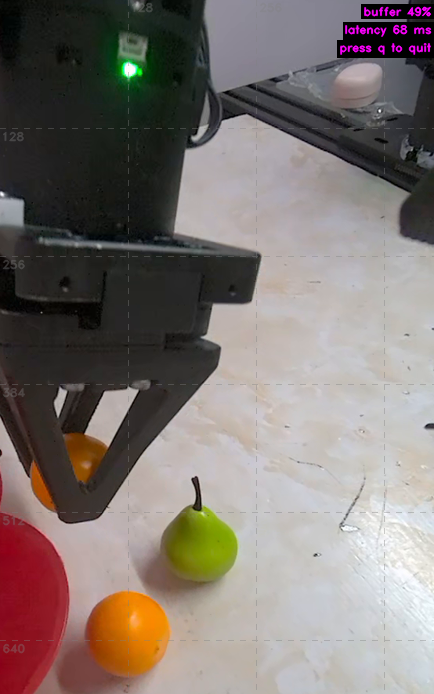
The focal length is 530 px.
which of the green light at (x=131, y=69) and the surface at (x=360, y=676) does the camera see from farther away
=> the surface at (x=360, y=676)
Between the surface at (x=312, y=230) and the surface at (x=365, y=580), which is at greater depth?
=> the surface at (x=312, y=230)
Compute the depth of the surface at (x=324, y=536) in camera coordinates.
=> 9.5 inches
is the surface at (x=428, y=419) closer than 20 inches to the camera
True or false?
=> true
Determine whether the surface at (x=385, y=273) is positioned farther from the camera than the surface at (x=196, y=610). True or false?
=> true
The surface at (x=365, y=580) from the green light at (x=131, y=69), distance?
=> 7.8 inches
